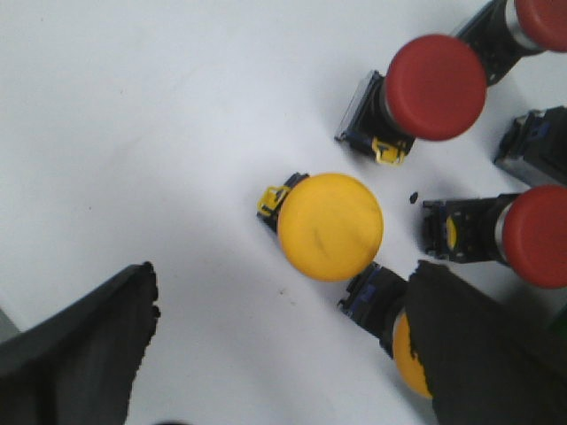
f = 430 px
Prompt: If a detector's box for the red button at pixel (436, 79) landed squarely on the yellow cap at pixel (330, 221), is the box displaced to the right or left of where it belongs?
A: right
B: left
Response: B: left

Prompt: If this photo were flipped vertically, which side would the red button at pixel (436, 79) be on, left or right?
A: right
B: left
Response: A: right

